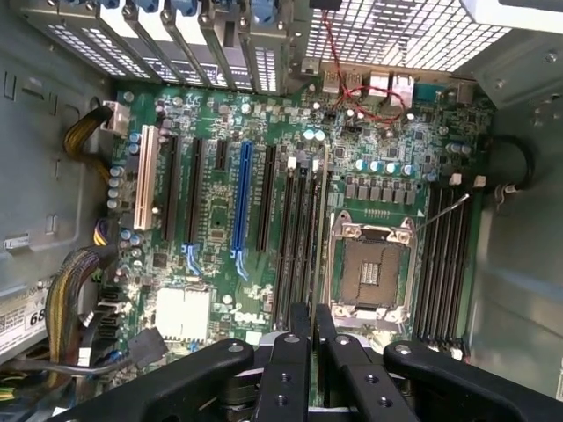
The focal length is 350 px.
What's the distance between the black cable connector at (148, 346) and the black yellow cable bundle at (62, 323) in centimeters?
5.7
